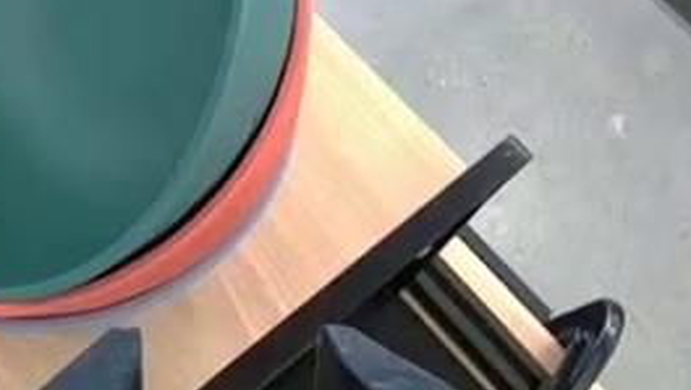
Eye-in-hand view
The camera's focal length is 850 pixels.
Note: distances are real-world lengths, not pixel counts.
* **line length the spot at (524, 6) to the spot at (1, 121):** 145.7 centimetres
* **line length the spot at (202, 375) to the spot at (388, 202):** 9.4 centimetres
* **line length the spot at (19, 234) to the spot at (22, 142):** 3.6 centimetres
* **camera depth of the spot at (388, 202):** 32.3 centimetres
